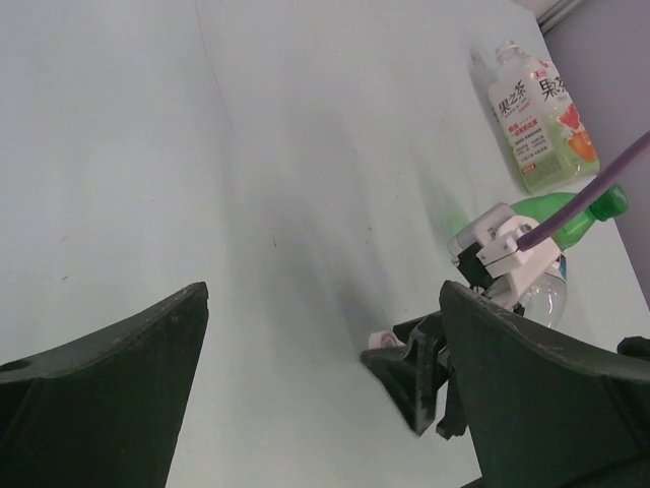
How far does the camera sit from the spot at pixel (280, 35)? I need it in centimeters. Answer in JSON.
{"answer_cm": 41.4}
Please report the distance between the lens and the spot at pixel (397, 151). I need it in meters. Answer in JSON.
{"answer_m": 0.447}
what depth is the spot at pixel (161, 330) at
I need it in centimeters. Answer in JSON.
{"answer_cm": 10.9}
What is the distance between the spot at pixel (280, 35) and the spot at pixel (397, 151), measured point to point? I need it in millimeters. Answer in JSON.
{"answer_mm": 175}
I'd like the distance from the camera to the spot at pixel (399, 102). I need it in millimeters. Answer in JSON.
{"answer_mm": 477}
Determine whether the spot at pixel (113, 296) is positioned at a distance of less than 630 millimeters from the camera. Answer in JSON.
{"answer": true}
